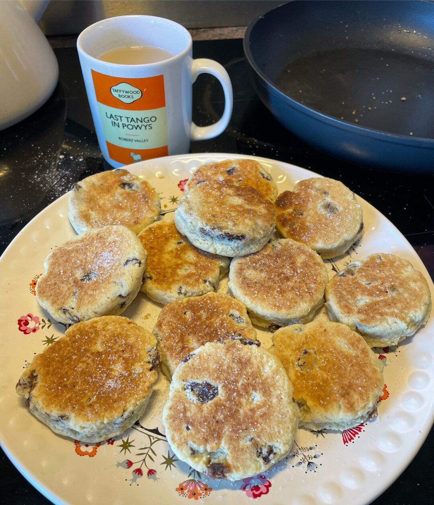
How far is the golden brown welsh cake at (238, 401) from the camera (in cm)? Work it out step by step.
Edges: (230, 339), (230, 480)
Actual size ≈ 7.2 cm
Size in the image = 480 - 339 = 141 px
Focal length ≈ 460 px
Distance = focal length * actual size / size in the image = 460 * 7.2 / 141 = 23.5 cm
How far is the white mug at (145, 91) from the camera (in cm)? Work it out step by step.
Edges: (143, 15), (172, 155)
Actual size ≈ 10.7 cm
Size in the image = sqrt((172 - 143)^2 + (155 - 15)^2) = 143 px
Distance = focal length * actual size / size in the image = 460 * 10.7 / 143 = 34.4 cm
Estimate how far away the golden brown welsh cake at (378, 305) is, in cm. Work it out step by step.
Edges: (325, 299), (430, 299)
Actual size ≈ 6.7 cm
Size in the image = 430 - 325 = 105 px
Distance = focal length * actual size / size in the image = 460 * 6.7 / 105 = 29.4 cm
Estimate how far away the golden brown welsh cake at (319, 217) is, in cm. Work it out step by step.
Edges: (276, 217), (362, 217)
Actual size ≈ 6.2 cm
Size in the image = 362 - 276 = 86 px
Distance = focal length * actual size / size in the image = 460 * 6.2 / 86 = 33.2 cm
